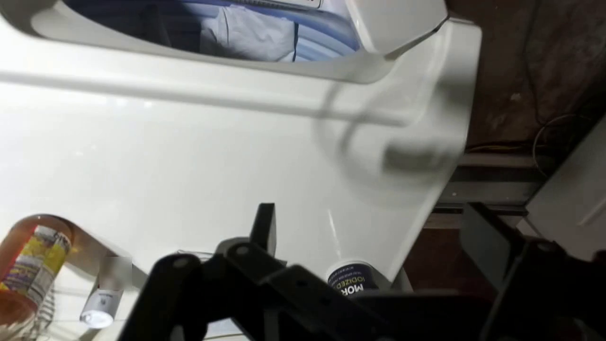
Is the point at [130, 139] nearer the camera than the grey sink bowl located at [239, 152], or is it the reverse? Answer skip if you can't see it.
skip
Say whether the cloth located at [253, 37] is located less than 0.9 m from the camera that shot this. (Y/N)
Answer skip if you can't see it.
Y
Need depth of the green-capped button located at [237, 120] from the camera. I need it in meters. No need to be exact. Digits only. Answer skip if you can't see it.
skip
